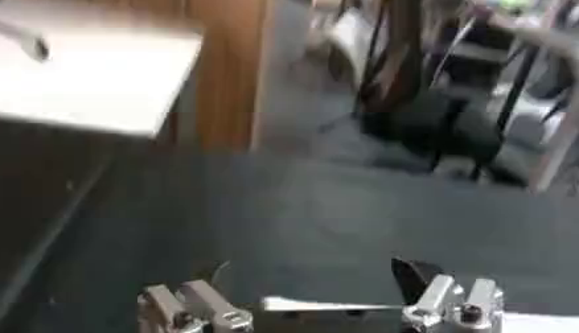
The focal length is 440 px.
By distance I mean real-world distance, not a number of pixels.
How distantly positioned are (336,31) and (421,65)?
2.007 m

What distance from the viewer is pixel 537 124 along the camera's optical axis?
8.493 feet

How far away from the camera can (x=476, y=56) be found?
3485 millimetres

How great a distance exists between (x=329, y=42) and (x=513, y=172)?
2181 mm

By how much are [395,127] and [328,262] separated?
50.90 inches

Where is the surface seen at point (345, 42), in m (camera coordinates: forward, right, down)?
(3.372, 0.438, -0.959)

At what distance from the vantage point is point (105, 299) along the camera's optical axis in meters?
0.315

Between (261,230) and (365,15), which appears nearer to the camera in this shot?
(261,230)

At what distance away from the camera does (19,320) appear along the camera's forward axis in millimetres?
291

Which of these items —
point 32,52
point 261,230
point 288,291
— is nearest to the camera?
point 288,291

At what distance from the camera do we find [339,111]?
114.28 inches

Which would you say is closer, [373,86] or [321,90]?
[373,86]

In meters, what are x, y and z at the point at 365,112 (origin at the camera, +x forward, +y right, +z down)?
(1.758, 0.308, -0.216)

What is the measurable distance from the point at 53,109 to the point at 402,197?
454 mm

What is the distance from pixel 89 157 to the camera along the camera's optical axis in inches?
18.34

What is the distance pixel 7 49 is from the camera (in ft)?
2.356

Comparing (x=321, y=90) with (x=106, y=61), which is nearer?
(x=106, y=61)

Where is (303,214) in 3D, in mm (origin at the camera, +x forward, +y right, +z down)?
(437, 14, 48)

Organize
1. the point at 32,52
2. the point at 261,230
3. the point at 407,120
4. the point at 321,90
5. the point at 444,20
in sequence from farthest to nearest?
the point at 321,90 → the point at 444,20 → the point at 407,120 → the point at 32,52 → the point at 261,230

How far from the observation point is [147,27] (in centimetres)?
95.8

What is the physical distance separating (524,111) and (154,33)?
2.472m

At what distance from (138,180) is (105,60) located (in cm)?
39.9

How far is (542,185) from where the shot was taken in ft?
5.898
